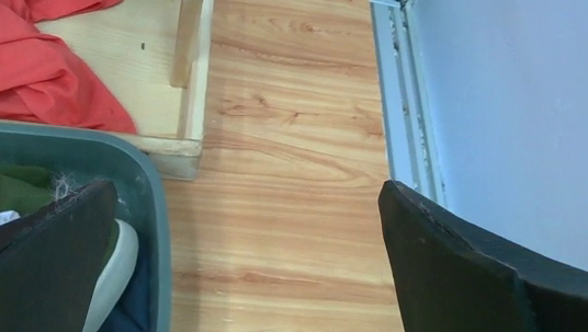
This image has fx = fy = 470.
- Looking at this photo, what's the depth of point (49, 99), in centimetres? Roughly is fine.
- Estimated at 38 cm.
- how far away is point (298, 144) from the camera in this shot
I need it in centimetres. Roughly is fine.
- Looks like 48 cm.
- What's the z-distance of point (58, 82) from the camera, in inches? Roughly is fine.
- Maybe 16 in.
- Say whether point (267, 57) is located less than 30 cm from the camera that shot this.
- no
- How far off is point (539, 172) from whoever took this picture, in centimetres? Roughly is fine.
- The depth is 44 cm.
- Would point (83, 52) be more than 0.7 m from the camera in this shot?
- no
